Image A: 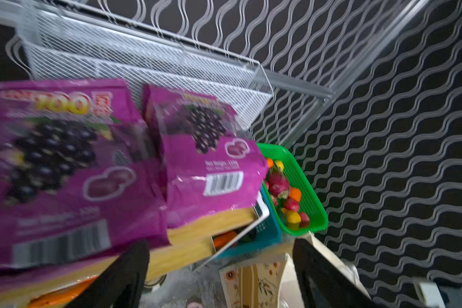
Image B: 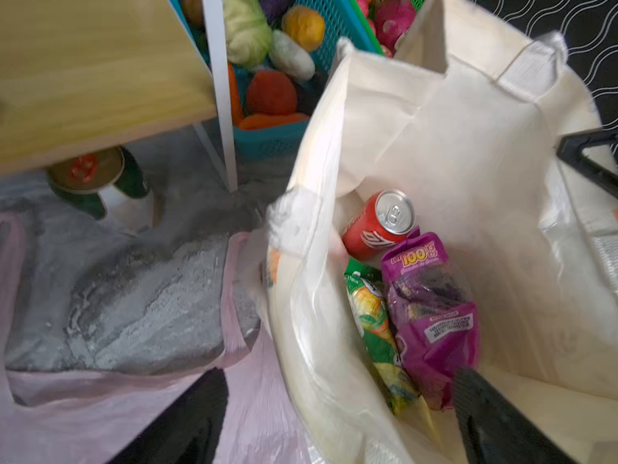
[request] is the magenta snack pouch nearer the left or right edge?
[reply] right
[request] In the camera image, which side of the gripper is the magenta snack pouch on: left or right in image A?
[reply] left
